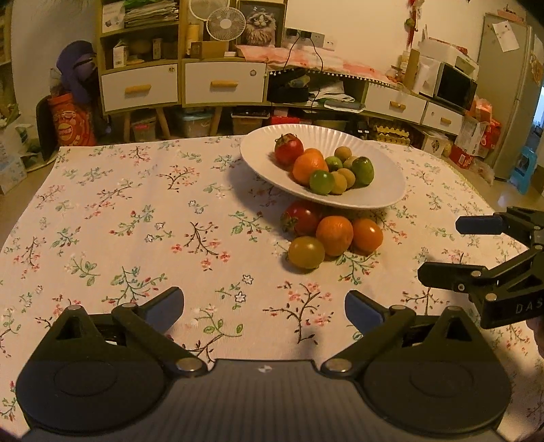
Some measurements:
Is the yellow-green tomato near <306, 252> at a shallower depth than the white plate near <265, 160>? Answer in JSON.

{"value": true}

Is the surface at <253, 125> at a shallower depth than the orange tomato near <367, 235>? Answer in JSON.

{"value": false}

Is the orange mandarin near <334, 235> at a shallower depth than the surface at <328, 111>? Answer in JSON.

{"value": true}

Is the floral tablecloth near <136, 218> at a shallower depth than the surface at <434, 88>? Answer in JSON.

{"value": true}

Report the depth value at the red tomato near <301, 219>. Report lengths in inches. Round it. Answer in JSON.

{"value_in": 9}

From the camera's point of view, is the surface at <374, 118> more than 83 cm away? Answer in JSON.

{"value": true}

